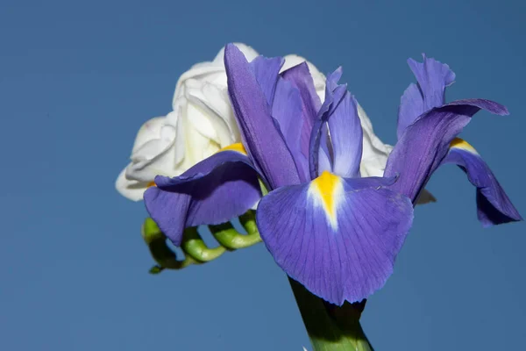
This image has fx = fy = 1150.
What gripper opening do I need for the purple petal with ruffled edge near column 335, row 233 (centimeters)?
2.7

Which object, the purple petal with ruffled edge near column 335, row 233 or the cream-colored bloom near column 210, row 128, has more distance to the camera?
cream-colored bloom

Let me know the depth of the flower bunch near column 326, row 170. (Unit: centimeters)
23.3

